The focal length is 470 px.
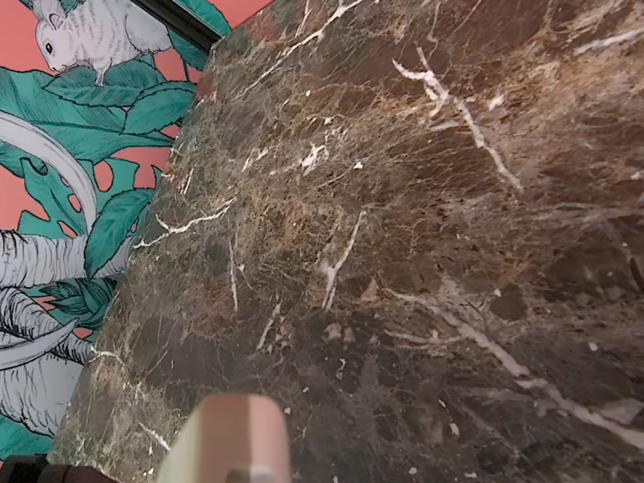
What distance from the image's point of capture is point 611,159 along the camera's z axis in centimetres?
25.0

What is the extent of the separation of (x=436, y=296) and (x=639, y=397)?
3.76 inches

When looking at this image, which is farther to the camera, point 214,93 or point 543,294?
point 214,93

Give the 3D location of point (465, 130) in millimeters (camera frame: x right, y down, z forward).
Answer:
(81, -63, 317)

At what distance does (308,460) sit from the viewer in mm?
299

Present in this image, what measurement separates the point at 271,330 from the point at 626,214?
0.229 meters

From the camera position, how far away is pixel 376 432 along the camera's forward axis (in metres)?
0.275

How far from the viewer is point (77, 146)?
2.306 ft

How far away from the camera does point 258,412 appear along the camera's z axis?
0.074 metres

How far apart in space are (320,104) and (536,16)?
18.6cm

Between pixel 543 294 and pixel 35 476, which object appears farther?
pixel 543 294

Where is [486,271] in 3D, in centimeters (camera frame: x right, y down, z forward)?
(7.8, 1.4, 26.9)

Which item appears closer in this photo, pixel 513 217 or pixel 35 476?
pixel 35 476

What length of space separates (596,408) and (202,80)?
2.300ft

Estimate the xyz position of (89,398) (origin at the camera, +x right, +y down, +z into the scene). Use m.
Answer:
(-0.323, 0.206, 0.602)

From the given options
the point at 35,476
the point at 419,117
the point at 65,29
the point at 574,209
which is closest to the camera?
the point at 35,476

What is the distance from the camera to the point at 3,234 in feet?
2.087

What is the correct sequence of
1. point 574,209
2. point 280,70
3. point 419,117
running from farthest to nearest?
point 280,70 → point 419,117 → point 574,209

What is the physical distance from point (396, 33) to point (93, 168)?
20.98 inches

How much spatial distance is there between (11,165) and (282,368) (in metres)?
0.566

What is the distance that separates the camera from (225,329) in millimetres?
421

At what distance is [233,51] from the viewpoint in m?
0.693

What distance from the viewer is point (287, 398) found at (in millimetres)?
334
